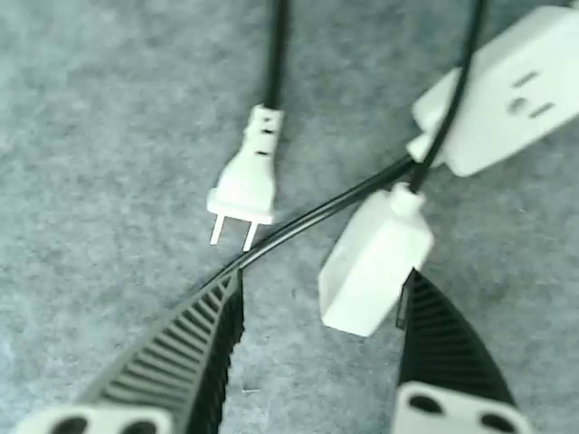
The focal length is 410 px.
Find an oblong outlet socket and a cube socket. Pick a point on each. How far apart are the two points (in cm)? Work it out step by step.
Oblong outlet socket: pixel (375, 262), depth ~ 14.1 cm
Cube socket: pixel (502, 86), depth ~ 12.2 cm
Gap in the image plane ~ 6.4 cm
Depth gap = 14.1 - 12.2 = 1.9 cm
Straight-line distance = sqrt(gap in the image plane**2 + depth gap**2) = sqrt(6.4**2 + 1.9**2) = 6.7 cm
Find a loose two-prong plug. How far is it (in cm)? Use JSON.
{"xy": [242, 185], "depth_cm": 14.4}
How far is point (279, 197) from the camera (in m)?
0.16
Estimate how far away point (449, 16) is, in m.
0.13
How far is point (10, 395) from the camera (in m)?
0.19
